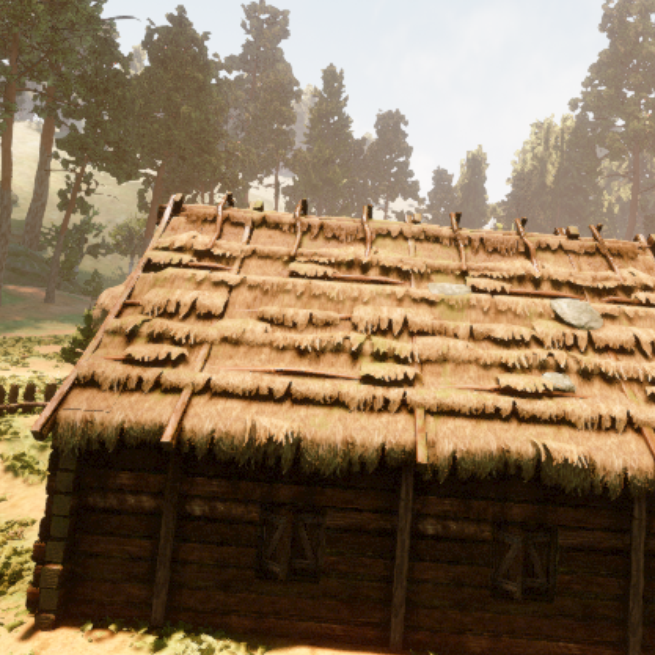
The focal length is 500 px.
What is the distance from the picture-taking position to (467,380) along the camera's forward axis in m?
9.54

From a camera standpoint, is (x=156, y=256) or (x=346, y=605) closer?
(x=346, y=605)

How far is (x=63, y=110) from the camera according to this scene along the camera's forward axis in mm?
42863

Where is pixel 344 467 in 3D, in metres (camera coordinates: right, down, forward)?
(0.32, 2.25, 8.74)

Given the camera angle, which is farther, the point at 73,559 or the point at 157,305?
the point at 157,305

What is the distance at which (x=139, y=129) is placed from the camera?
157ft

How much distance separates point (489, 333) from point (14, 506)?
39.9ft

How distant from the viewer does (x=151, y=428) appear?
8.90 m

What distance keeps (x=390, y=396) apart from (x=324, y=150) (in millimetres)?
63786

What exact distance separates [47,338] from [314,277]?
27949mm

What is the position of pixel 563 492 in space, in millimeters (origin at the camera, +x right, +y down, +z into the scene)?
(4108, 2803, 8910)

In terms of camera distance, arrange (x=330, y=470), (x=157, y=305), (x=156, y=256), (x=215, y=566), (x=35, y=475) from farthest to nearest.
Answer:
1. (x=35, y=475)
2. (x=156, y=256)
3. (x=157, y=305)
4. (x=215, y=566)
5. (x=330, y=470)

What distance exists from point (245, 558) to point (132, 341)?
4403 millimetres

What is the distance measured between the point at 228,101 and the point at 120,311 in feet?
221

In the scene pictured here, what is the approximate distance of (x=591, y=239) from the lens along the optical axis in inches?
483

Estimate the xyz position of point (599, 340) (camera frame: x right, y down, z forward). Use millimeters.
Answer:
(5577, 231, 10033)

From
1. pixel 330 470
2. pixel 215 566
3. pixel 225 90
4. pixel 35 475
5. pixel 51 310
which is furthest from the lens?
pixel 225 90

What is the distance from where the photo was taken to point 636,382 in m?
9.54

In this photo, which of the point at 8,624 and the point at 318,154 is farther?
the point at 318,154

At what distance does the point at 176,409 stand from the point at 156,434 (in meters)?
0.50

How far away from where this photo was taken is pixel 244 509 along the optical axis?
30.5 ft

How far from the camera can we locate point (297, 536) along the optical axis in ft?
30.9

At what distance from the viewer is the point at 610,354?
32.7 ft
